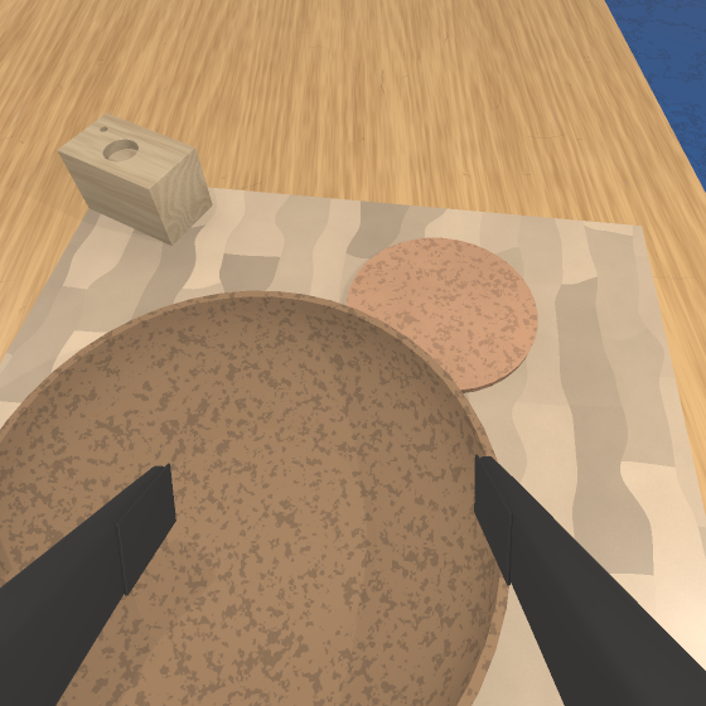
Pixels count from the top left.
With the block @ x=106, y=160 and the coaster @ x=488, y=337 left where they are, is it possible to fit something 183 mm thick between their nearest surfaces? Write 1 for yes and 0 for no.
0
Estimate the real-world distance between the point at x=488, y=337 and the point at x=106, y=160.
226 mm
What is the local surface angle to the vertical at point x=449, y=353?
90 degrees
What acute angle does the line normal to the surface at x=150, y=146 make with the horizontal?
90 degrees
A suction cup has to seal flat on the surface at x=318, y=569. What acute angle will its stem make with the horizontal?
90 degrees
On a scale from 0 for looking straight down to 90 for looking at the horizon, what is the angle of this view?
32 degrees
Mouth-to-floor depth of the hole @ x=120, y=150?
6 mm
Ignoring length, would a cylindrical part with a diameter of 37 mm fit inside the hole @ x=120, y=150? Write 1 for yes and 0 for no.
0
